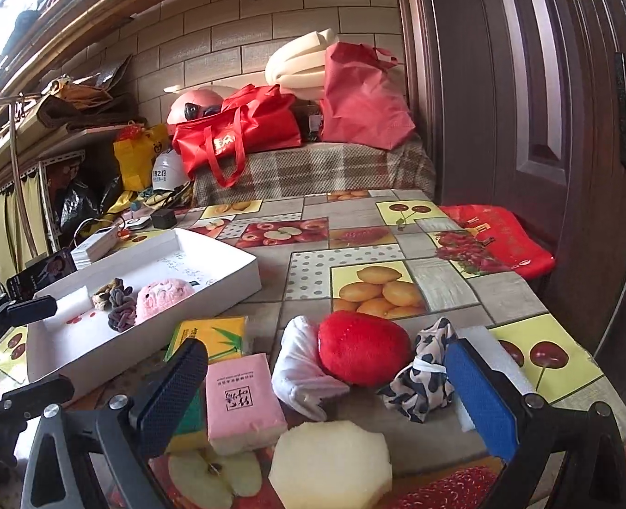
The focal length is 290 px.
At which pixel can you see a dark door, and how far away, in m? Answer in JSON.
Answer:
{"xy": [538, 106], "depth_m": 0.434}

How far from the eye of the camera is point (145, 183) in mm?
958

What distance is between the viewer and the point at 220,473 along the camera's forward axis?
135 mm

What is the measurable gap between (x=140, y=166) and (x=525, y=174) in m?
1.256

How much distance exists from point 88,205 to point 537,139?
4.891ft

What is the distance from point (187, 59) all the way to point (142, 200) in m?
0.648

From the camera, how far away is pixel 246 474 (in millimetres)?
135

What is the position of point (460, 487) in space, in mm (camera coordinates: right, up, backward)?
(83, -134, -106)

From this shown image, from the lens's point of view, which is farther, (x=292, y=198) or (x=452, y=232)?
(x=292, y=198)

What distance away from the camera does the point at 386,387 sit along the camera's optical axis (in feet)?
0.530

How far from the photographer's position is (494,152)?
677mm

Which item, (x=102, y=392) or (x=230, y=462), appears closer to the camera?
(x=230, y=462)

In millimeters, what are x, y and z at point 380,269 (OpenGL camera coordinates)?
(85, -19, -353)

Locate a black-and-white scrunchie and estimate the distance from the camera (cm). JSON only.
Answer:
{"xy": [427, 372], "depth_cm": 15.0}

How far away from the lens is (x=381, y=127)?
26.64 inches

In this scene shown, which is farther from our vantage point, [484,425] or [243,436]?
[243,436]

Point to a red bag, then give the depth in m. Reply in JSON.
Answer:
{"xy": [501, 240], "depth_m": 0.580}

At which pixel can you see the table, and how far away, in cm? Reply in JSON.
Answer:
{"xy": [348, 240], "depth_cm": 44.1}

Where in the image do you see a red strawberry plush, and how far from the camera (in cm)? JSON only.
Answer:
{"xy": [365, 354], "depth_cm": 16.7}

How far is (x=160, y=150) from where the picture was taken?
0.967 m

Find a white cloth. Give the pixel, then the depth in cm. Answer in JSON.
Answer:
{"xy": [302, 375], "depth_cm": 16.9}

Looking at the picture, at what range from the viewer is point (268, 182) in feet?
2.679

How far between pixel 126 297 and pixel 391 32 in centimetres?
121.4
